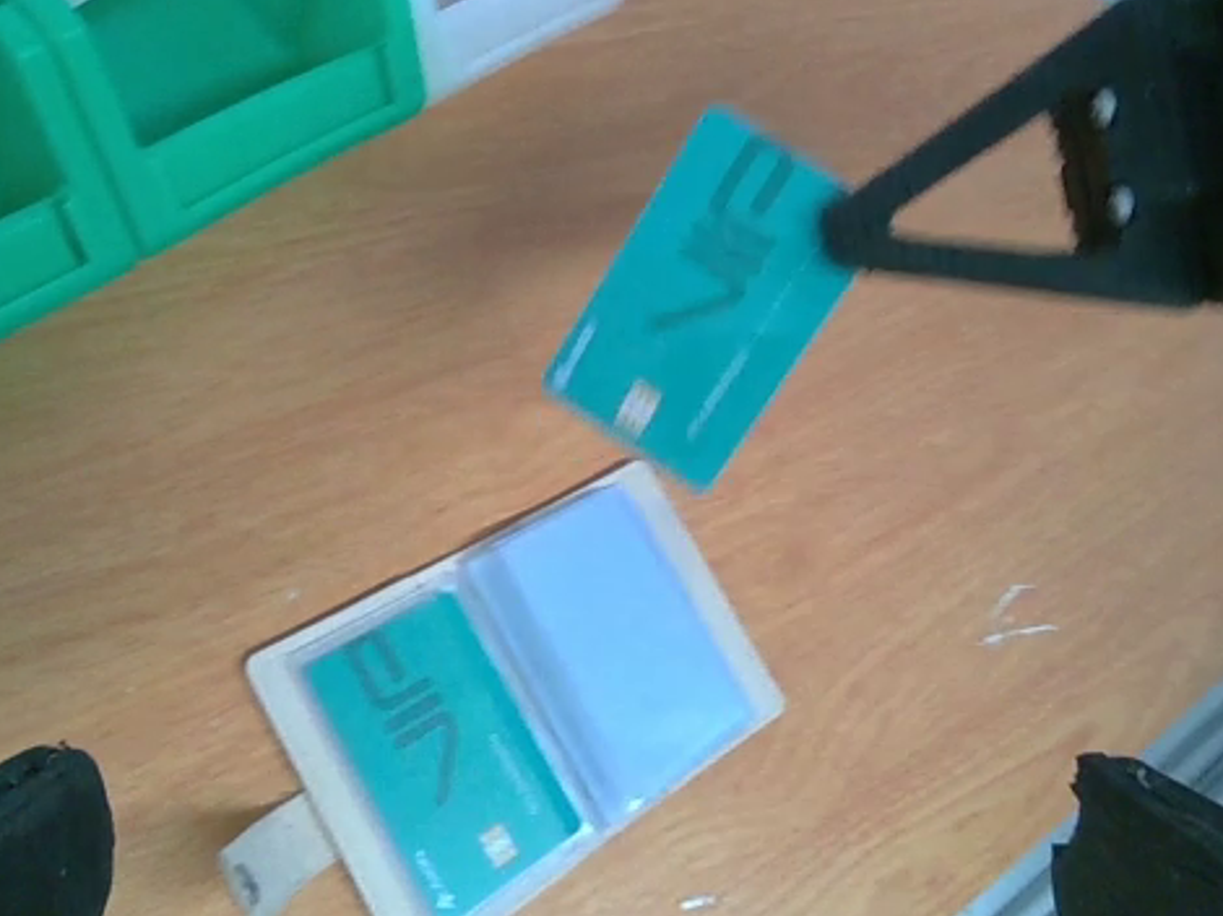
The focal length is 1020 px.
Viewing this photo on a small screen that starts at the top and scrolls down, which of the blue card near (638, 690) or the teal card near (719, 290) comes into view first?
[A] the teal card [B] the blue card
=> [A] the teal card
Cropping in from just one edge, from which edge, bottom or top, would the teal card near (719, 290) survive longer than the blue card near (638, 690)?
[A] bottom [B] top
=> [A] bottom
